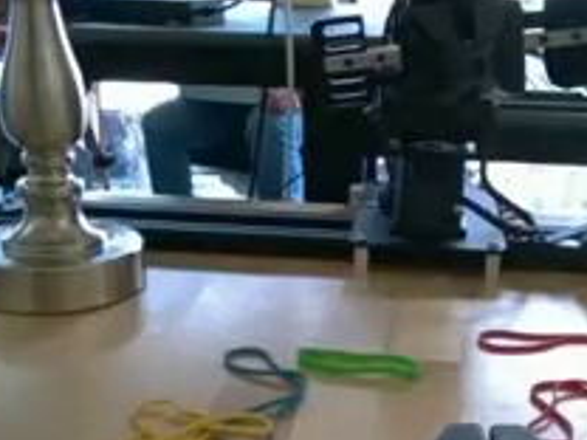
(1) Give me the depth of the spot at (69, 69). Give it in centimetres.
Solution: 65.2
(2) Checking: how far is the spot at (213, 339) from my camera right now (centimetres)?
Solution: 60.2
(3) As seen in the photo, which lies farther from the camera: the spot at (125, 204) or the spot at (176, 272)?
Solution: spot at (125, 204)
(4) From the camera, how far is the spot at (83, 297) (centimetres)?
Solution: 65.0
